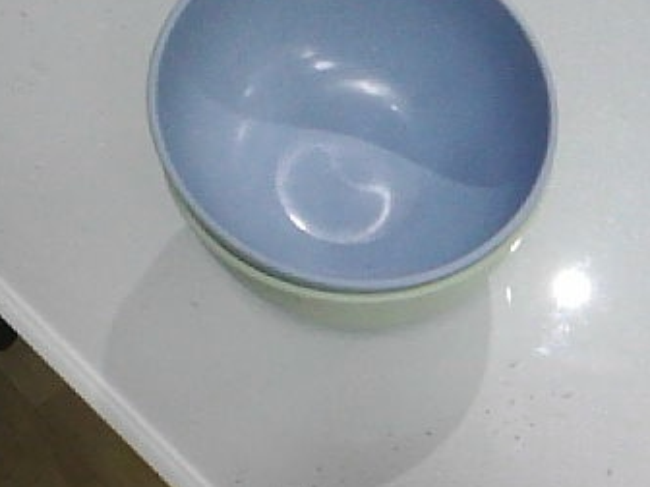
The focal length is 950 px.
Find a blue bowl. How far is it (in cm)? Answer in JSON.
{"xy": [351, 107], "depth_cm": 37.8}
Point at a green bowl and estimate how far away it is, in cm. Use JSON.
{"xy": [362, 302], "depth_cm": 30.4}
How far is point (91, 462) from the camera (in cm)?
117.6
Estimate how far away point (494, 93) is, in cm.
35.2
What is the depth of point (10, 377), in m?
1.218
